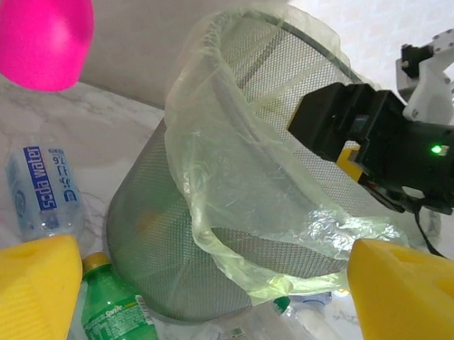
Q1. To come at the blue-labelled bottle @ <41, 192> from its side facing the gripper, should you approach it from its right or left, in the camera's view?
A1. Right.

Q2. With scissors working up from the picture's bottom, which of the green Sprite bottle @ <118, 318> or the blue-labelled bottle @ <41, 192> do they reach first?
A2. The green Sprite bottle.

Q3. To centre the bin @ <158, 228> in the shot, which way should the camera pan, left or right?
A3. Left.

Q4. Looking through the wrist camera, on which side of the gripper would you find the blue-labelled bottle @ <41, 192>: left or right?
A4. Left.

